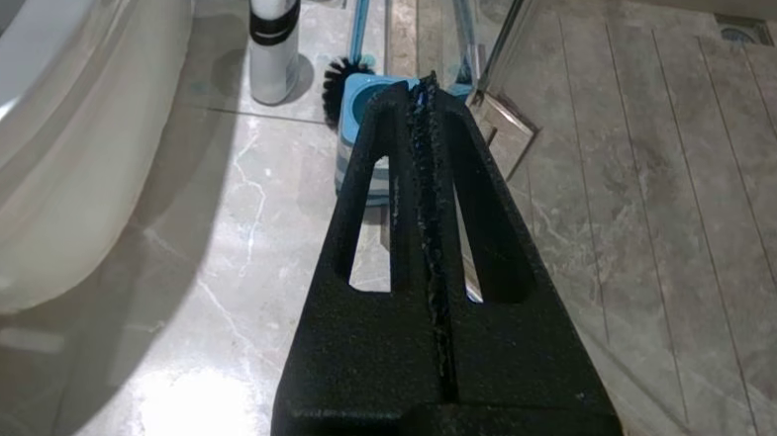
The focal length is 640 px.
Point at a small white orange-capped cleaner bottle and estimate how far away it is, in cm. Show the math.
Pixel: (275, 21)
Opposite edges: (249, 13), (299, 15)
Size in the image = √((299 − 249)² + (15 − 13)²) = 50 px
Real size ≈ 6.4 cm
Depth = focal length × real size ÷ size in the image = 640 × 6.4 ÷ 50 = 81.9 cm
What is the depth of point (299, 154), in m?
0.881
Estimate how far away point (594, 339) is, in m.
0.733
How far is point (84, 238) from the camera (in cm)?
67.5
